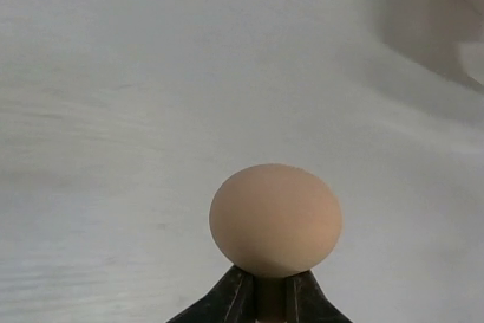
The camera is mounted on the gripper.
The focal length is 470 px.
1. Estimate the camera's range to the sponge.
Approx. 12.4 centimeters
2. Could you tell me how far to the left or right the sponge is from the fingers?
Right 0.2 centimeters
